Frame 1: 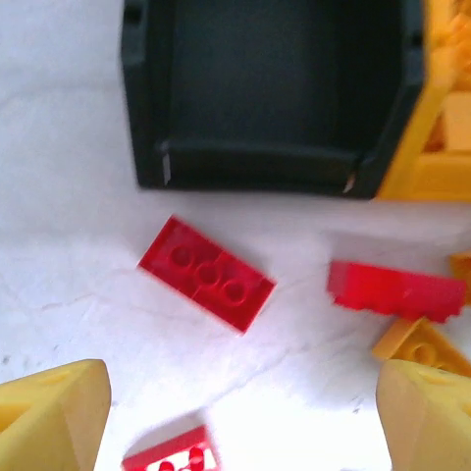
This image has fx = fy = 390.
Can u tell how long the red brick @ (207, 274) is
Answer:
6.4cm.
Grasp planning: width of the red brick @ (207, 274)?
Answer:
3.0cm.
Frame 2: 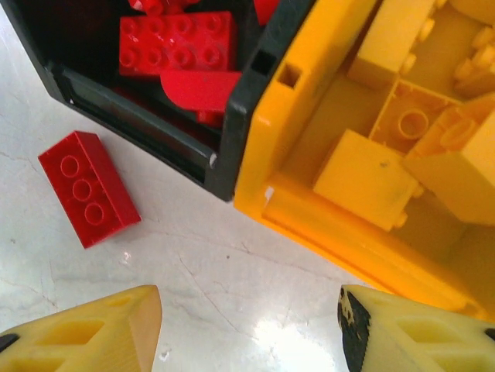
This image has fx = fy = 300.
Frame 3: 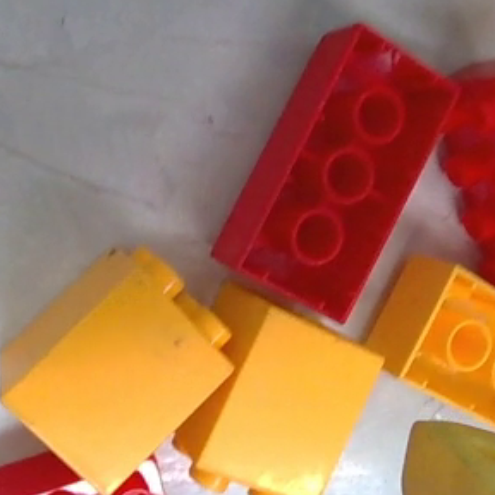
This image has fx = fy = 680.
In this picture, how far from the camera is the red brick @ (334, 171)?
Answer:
16.0cm.
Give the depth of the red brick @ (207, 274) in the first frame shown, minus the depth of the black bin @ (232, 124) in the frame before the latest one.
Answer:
9.0cm.
